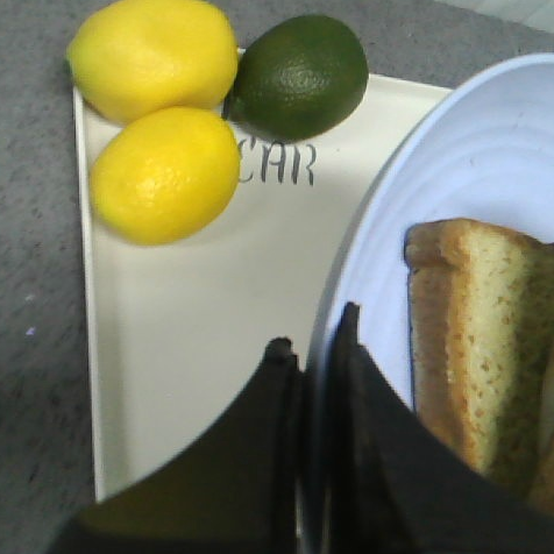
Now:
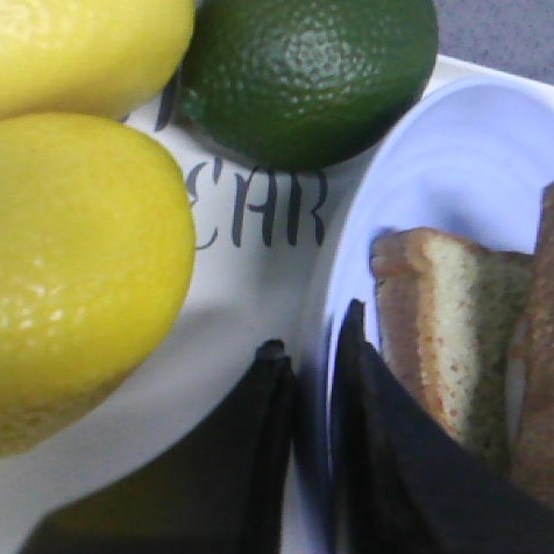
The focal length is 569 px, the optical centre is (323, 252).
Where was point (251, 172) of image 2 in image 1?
[271, 145]
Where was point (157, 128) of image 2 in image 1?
[223, 119]
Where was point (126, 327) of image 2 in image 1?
[212, 186]
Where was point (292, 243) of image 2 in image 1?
[295, 183]
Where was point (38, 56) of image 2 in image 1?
[175, 82]
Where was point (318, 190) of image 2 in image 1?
[310, 155]
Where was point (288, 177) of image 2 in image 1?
[292, 147]
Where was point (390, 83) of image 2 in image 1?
[336, 89]
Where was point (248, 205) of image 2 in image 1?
[270, 161]
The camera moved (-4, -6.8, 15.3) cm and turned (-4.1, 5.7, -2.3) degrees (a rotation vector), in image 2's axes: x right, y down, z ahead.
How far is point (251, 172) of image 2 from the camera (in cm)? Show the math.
Match in image 1: (271, 145)
Lens distortion: small
Corrected for the turn = (271, 145) rotated by (4.1, -5.7, 2.3) degrees = (217, 97)
Shift in y = 97 - 172 = -75 px
Pixels from centre = 97 - 252 = -155 px
Depth = (focal length * move down - pixels from centre * move ahead) / shift = (569 * (-6.8) - (-155) * 15.3) / (-75) = (-3869.2 - (-2371.5)) / (-75) = -1497.7 / (-75) = 20.0 cm
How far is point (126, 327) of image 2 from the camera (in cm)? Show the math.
Match in image 1: (212, 186)
Lens distortion: small
Corrected for the turn = (212, 186) rotated by (4.1, -5.7, 2.3) degrees = (154, 136)
Shift in y = 136 - 327 = -191 px
Pixels from centre = 136 - 252 = -116 px
Depth = (focal length * move down - pixels from centre * move ahead) / shift = (569 * (-6.8) - (-116) * 15.3) / (-191) = (-3869.2 - (-1774.8)) / (-191) = -2094.4 / (-191) = 11.0 cm
